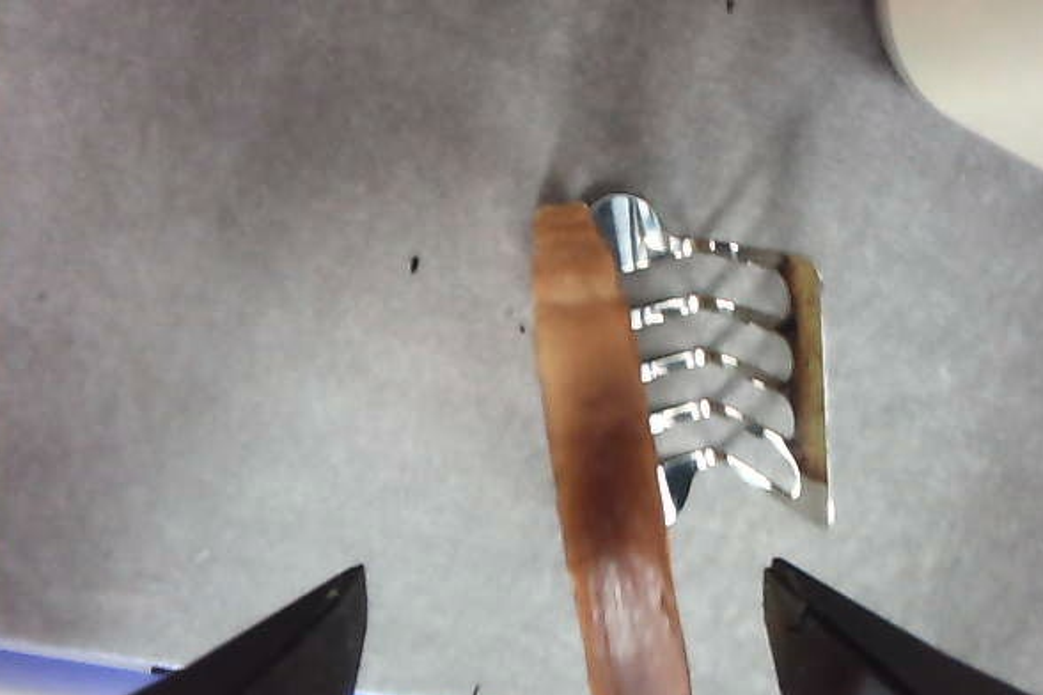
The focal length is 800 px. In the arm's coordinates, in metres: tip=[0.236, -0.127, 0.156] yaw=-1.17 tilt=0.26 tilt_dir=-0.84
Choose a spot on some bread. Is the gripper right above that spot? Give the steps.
Bread: at (607, 477)
Where the gripper would land: (457, 399)
Offset right in the image: about 0.010 m
Offset up in the image: about 0.018 m, ignoring height (the point only appears below the landing spot because of the viewpoint)
Image right, in the arm's axes = (cos(yaw), sin(yaw)) = (cos(-1.17), sin(-1.17)) = (0.390, -0.921)
Image up, in the arm's axes = (-sin(yaw), cos(yaw)) = (0.921, 0.390)
Move = offset right * image right + offset up * image up = 0.010 * (0.390, -0.921) + 0.018 * (0.921, 0.390) = (0.020, -0.002) m
Goal = tip + move = (0.236, -0.127) + (0.020, -0.002) = (0.256, -0.129) m
Distance to move = sqrt(0.020^2 + (-0.002)^2) = 0.02010 m
Lined up (within 0.02 m)? 0.02010 >= 0.02, so no
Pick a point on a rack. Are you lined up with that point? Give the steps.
Rack: at (807, 376)
Where the gripper would land: (457, 399)
Offset right in the image: about 0.098 m
Offset up in the image: about 0.012 m
Image right, in the arm's axes = (cos(yaw), sin(yaw)) = (cos(-1.17), sin(-1.17)) = (0.390, -0.921)
Image up, in the arm's axes = (-sin(yaw), cos(yaw)) = (0.921, 0.390)
Move = offset right * image right + offset up * image up = 0.098 * (0.390, -0.921) + 0.012 * (0.921, 0.390) = (0.049, -0.086) m
Goal = tip + move = (0.236, -0.127) + (0.049, -0.086) = (0.285, -0.213) m
Distance to move = sqrt(0.049^2 + (-0.086)^2) = 0.099 m
Lined up (within 0.02 m)? 0.099 >= 0.02, so no
